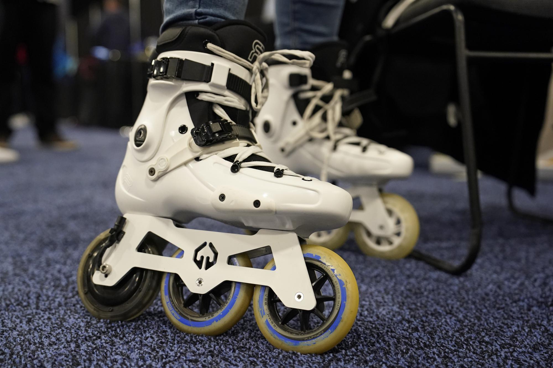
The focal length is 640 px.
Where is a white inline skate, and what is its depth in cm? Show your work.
Location: (226, 189)
Edges: (174, 29), (273, 344)
Apparent size = sqrt((273 - 174)**2 + (344 - 29)**2) = 330 px
Physical size ~ 39.0 cm
Distance from the camera = focal length * physical size / apparent size = 640 * 39.0 / 330 = 75.6 cm
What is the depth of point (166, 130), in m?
0.776
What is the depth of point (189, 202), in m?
0.758
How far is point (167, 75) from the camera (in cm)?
76.6
